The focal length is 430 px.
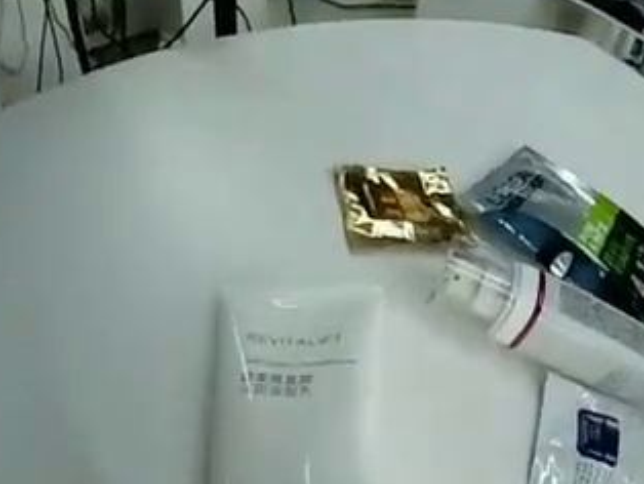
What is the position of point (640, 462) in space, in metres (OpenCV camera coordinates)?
(0.139, 0.082, 0.130)

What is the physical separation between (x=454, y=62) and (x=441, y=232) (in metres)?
0.28

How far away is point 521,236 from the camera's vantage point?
0.21 m

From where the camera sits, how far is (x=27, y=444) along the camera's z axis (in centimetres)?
11.8

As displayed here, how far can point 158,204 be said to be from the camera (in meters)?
0.21

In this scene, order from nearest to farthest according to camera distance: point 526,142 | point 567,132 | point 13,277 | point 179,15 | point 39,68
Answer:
point 13,277
point 526,142
point 567,132
point 39,68
point 179,15

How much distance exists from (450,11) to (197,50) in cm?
254.0

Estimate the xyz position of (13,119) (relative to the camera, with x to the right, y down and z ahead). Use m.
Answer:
(-0.251, -0.119, 0.290)

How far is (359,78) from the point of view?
34.3cm

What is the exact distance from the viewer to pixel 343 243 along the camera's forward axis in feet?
0.66

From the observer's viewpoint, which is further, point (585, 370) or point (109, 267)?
point (109, 267)

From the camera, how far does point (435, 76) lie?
37.0 cm

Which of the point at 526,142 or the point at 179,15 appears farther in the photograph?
the point at 179,15

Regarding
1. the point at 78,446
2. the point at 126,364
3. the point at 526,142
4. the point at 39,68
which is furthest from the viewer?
the point at 39,68

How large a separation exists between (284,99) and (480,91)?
18.2cm

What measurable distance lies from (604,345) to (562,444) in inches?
1.64

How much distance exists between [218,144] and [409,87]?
6.84 inches

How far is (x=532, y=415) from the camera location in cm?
14.5

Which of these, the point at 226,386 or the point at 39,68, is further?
the point at 39,68

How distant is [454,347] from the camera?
16.5 centimetres

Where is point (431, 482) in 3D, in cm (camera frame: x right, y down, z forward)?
(3.8, 7.8, 12.5)

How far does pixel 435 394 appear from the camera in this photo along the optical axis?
0.15 meters

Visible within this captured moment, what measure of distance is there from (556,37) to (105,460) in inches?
34.69
